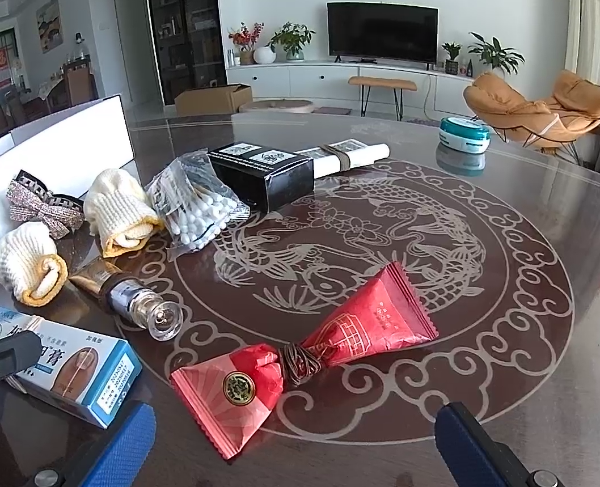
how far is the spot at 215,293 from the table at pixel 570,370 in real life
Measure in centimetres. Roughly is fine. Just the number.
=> 22
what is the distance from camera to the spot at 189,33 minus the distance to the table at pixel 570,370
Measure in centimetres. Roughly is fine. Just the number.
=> 277
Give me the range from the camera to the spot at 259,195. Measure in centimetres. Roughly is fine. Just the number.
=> 28
